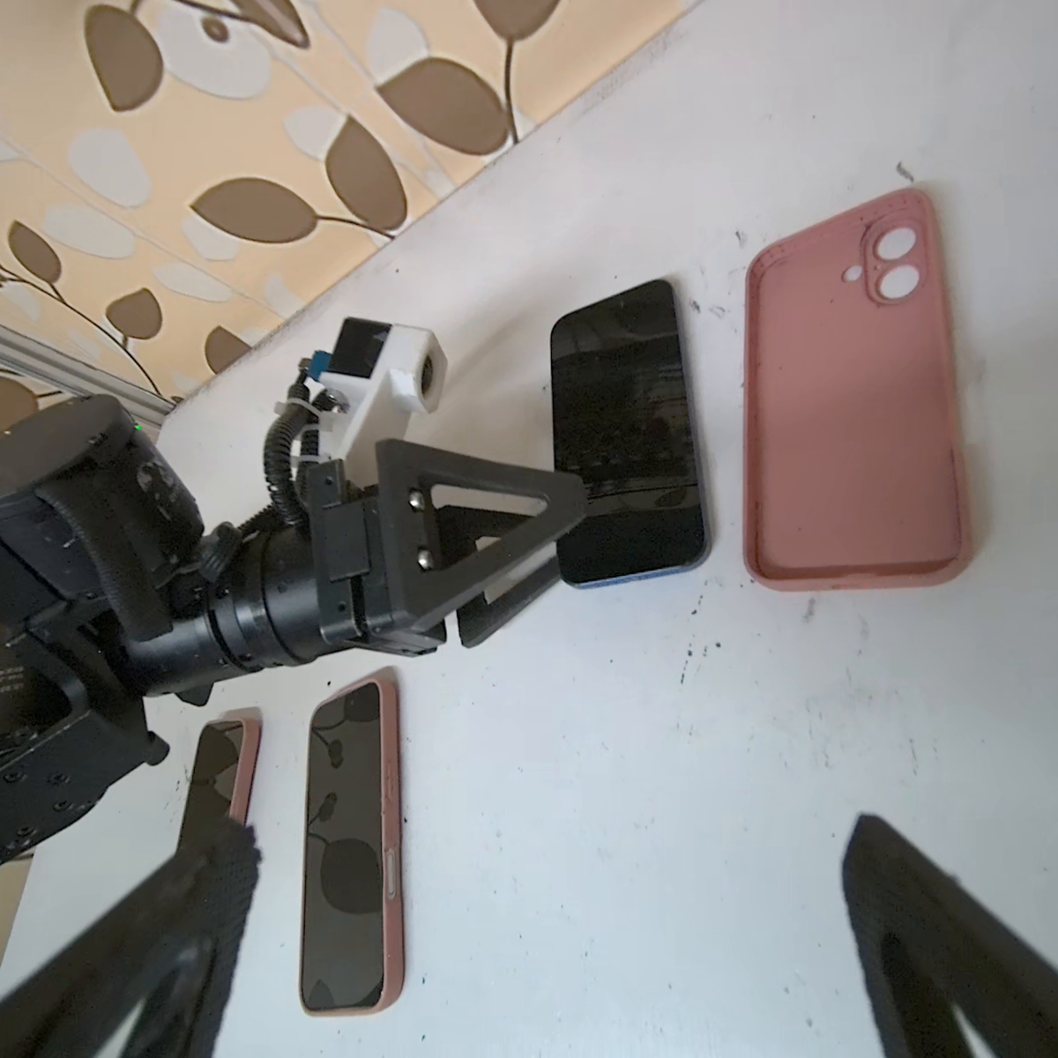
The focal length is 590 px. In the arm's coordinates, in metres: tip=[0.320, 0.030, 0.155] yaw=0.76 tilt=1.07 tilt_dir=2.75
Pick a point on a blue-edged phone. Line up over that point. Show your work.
Blue-edged phone: pixel (631, 430)
Going straight down, the gripper lands at: (796, 839)
Offset right in the image ≈ -0.044 m
Offset up in the image ≈ 0.167 m
Image right, in the arm's axes = (cos(yaw), sin(yaw)) = (cos(0.76), sin(0.76)) = (0.725, 0.689)
Image up, in the arm's axes = (-sin(yaw), cos(yaw)) = (-0.689, 0.725)
Move = offset right × image right + offset up × image up = -0.044 × (0.725, 0.689) + 0.167 × (-0.689, 0.725) = (-0.147, 0.091) m
Goal = tip + move = (0.320, 0.030) + (-0.147, 0.091) = (0.173, 0.121) m
Length of the move = √((-0.147)² + 0.091²) = 0.173 m
Already lined up (within 0.02 m)? 0.173 ≥ 0.02, so no
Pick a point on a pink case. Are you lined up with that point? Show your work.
Pink case: pixel (856, 421)
Going straight down, the gripper lands at: (796, 839)
Offset right in the image ≈ 0.050 m
Offset up in the image ≈ 0.134 m
Image right, in the arm's axes = (cos(yaw), sin(yaw)) = (cos(0.76), sin(0.76)) = (0.725, 0.689)
Image up, in the arm's axes = (-sin(yaw), cos(yaw)) = (-0.689, 0.725)
Move = offset right × image right + offset up × image up = 0.050 × (0.725, 0.689) + 0.134 × (-0.689, 0.725) = (-0.056, 0.132) m
Goal = tip + move = (0.320, 0.030) + (-0.056, 0.132) = (0.264, 0.162) m
Length of the move = √((-0.056)² + 0.132²) = 0.143 m
Lined up (within 0.02 m)? 0.143 ≥ 0.02, so no
